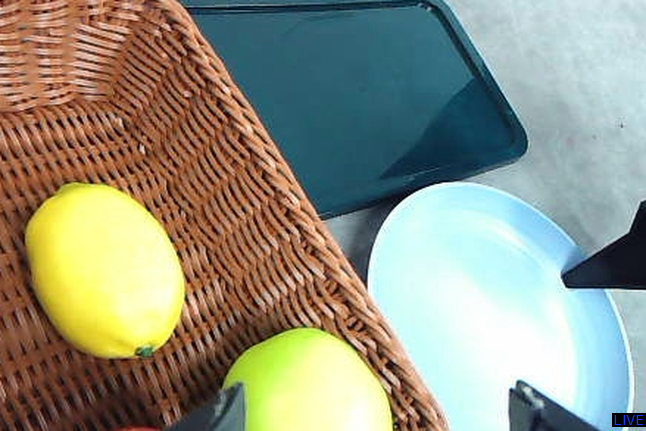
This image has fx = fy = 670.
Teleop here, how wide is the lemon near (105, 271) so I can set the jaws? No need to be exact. About 3 inches.
